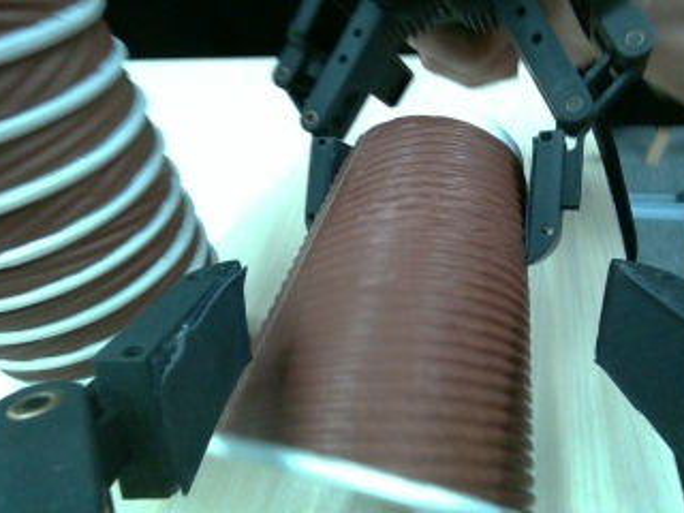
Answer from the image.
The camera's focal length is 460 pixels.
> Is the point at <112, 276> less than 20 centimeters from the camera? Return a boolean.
True
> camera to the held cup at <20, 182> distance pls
12.0 centimeters
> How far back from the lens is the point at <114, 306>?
14.8 centimeters
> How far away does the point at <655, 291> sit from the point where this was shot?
6.5 centimeters
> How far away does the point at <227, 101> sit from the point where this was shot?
46.2 centimeters
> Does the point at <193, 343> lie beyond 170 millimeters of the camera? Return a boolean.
False
